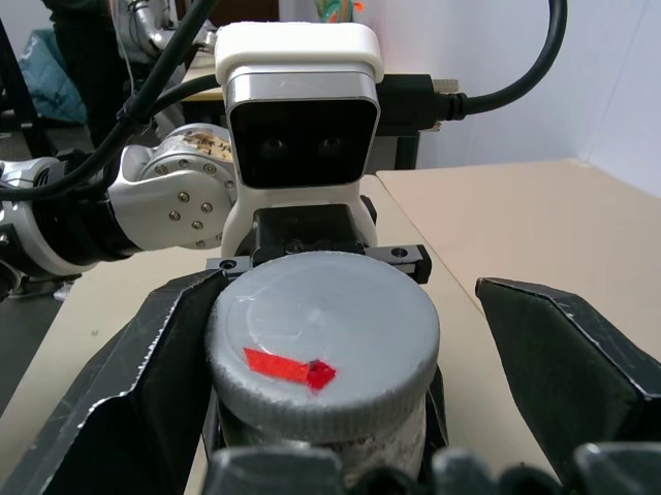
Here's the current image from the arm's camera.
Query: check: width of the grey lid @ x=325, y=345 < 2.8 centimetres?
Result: no
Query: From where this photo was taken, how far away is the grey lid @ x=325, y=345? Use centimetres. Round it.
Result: 7 centimetres
